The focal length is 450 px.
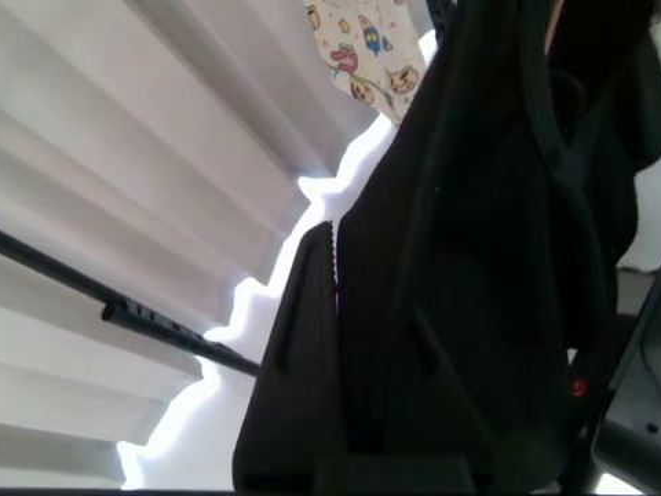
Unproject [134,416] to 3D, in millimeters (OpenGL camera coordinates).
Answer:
(-527, -456, -1168)

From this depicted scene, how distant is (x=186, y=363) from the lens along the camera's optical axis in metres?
1.25

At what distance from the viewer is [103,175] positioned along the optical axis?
0.92 m

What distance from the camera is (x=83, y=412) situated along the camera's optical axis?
1052 millimetres

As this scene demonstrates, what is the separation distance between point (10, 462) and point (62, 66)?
86.8 cm

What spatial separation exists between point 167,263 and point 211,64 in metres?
0.50

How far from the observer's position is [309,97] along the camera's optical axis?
4.113ft

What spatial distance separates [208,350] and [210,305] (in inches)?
23.31

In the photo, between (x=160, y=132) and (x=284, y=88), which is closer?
(x=160, y=132)

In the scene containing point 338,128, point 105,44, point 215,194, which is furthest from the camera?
point 338,128

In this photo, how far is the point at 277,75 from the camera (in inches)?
45.35

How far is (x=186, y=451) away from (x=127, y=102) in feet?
3.03

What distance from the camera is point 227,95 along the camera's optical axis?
1.08 metres

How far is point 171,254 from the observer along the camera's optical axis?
44.35 inches

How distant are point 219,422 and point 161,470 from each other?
0.701 feet

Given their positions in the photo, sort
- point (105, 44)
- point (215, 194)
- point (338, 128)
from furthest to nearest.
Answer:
point (338, 128) > point (215, 194) > point (105, 44)

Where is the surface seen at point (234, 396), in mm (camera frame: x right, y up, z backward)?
(-269, -419, -1246)

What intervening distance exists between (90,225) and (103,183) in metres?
0.10

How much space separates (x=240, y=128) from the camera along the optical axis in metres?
1.13

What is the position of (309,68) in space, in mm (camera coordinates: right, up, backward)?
(-58, 486, -1215)

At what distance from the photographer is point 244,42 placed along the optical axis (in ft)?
3.45

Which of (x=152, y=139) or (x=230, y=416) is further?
(x=230, y=416)

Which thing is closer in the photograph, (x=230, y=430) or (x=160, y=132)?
(x=160, y=132)
